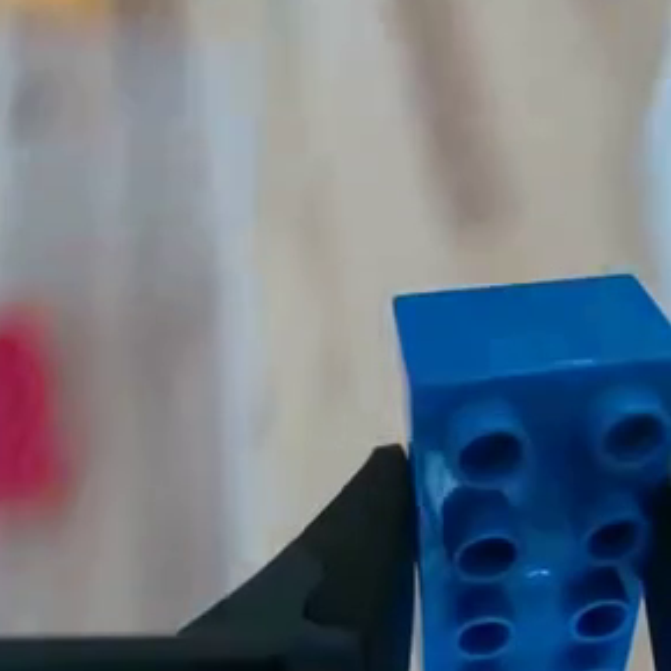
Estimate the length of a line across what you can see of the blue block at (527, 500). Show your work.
Actual size ≈ 2.7 cm
Opposite edges: (420, 509), (654, 490)
Size in the image = √((654 - 420)² + (509 - 490)²) = 235 px
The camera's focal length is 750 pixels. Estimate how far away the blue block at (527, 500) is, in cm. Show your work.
Depth = focal length · actual size / size in the image = 750 · 2.7 / 235 = 8.6 cm
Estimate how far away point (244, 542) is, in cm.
25.7
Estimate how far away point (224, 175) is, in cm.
32.2
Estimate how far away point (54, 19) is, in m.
0.351
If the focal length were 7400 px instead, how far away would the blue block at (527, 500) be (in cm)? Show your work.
Depth = focal length · actual size / size in the image = 7400 · 2.7 / 235 = 85.0 cm
